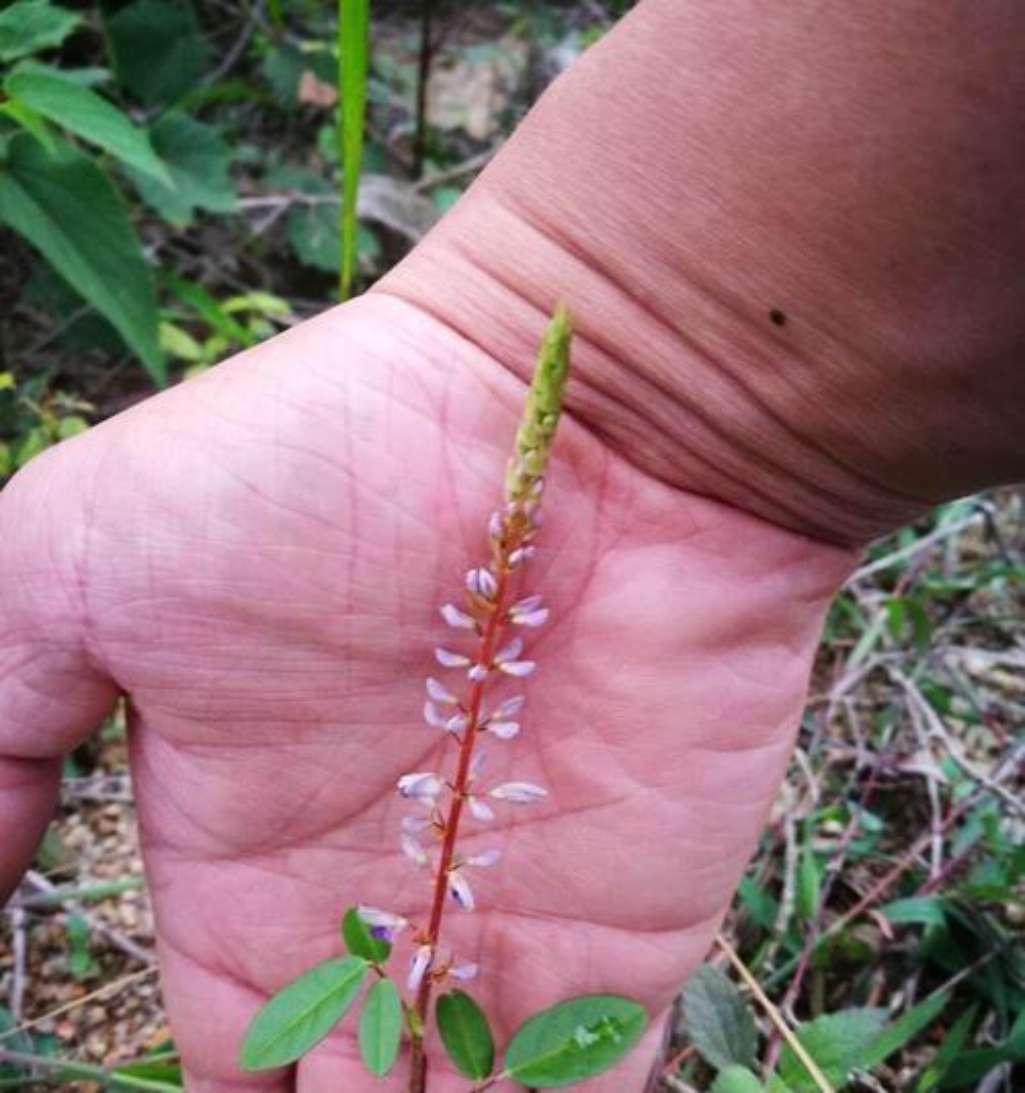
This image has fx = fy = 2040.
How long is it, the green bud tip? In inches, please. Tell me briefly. Somewhere around 1.0 inches.
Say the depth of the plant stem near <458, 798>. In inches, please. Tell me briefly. About 10.7 inches from the camera.
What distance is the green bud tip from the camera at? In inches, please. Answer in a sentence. It's roughly 9.8 inches from the lens.
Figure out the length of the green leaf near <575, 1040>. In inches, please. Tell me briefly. 0.8 inches.
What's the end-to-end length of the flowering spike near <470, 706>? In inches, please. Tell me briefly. 4.1 inches or so.
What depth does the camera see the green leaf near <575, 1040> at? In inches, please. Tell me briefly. Around 11.0 inches.
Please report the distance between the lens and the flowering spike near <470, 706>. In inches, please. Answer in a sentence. It's 10.9 inches away.
